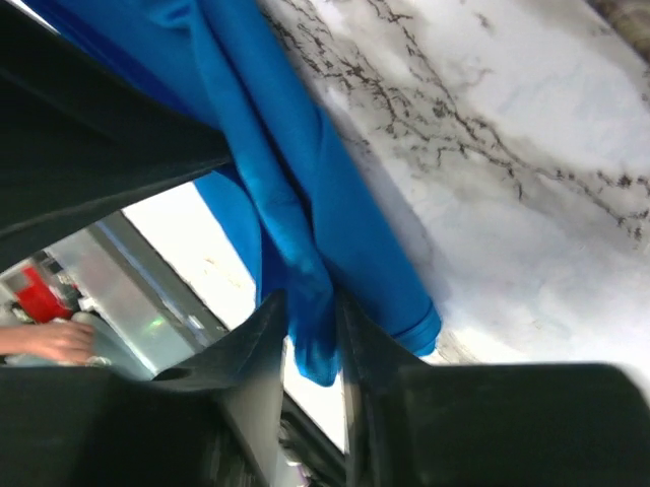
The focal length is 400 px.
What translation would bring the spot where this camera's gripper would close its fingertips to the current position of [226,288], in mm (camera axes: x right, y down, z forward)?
(-64, 10, 128)

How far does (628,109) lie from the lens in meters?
0.08

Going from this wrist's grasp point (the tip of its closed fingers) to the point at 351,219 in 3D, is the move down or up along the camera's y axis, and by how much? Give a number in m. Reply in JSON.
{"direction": "up", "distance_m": 0.028}

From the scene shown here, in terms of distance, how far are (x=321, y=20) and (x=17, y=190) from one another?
3.39 inches

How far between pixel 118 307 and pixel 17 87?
60.8 centimetres

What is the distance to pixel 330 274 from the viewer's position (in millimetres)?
150

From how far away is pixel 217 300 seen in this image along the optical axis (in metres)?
0.30

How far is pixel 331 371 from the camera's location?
0.558 ft

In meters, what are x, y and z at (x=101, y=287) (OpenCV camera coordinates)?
(-0.357, 0.066, 0.623)

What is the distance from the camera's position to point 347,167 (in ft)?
0.43

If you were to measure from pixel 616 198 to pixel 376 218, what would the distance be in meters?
0.07

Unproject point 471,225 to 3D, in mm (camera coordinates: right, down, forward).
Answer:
(43, -6, 118)

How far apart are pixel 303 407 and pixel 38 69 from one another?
0.29 metres

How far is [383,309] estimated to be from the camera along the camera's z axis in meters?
0.15

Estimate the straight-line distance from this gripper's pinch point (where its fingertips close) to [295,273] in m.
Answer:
0.01

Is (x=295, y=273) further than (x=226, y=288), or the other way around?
(x=226, y=288)

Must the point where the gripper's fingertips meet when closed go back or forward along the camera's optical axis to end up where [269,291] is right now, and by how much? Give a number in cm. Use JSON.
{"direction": "forward", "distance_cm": 2.3}

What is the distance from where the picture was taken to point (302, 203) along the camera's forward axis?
0.14 m

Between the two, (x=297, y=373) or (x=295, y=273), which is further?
(x=297, y=373)

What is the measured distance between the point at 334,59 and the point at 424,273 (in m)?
0.08

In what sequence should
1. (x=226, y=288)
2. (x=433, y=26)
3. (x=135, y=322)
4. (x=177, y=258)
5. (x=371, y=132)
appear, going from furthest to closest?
1. (x=135, y=322)
2. (x=177, y=258)
3. (x=226, y=288)
4. (x=371, y=132)
5. (x=433, y=26)

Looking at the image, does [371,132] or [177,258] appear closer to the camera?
[371,132]

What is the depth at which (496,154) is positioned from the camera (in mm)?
100

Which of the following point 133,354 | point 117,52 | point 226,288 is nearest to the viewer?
point 117,52

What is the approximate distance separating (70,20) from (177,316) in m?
0.30

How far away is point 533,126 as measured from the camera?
0.09m

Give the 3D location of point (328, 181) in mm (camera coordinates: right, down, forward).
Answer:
(0, -21, 132)
